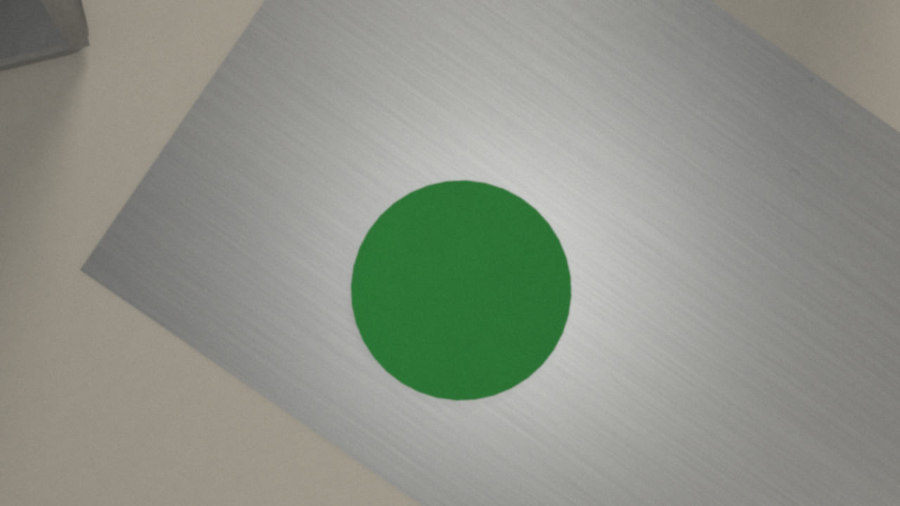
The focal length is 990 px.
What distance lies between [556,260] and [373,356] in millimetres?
85

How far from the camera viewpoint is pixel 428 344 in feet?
1.329

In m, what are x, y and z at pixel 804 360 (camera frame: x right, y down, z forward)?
(0.146, 0.044, 0.409)

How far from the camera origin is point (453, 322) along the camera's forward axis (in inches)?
15.94

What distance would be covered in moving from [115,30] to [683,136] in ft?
0.780

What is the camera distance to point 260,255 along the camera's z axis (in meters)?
0.408

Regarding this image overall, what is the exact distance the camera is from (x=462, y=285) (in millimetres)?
405

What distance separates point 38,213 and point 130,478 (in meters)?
0.116

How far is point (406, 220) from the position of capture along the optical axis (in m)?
0.404

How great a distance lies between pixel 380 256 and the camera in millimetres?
404

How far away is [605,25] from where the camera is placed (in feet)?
1.333

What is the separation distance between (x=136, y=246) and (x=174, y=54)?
0.081 metres

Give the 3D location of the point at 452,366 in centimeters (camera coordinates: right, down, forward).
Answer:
(0.1, 4.7, 40.5)

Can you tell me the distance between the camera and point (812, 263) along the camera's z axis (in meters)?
0.408
